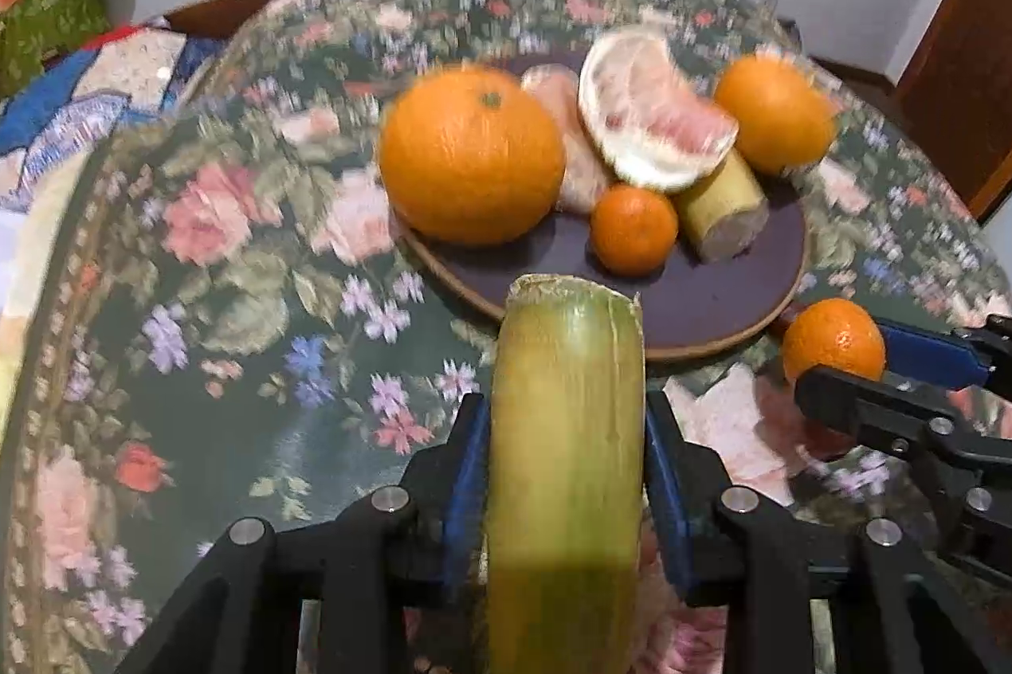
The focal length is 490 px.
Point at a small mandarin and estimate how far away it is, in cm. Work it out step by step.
Location: (635, 229)
Edges: (622, 277), (641, 189)
Size in pixels = √((641 - 622)² + (277 - 189)²) = 90 px
Physical size ≈ 3.4 cm
Depth = focal length · physical size / size in pixels = 490 · 3.4 / 90 = 18.5 cm
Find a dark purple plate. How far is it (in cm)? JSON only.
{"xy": [727, 280], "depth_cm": 20.0}
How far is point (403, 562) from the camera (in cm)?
6.6
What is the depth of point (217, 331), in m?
0.141
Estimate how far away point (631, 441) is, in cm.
9.7
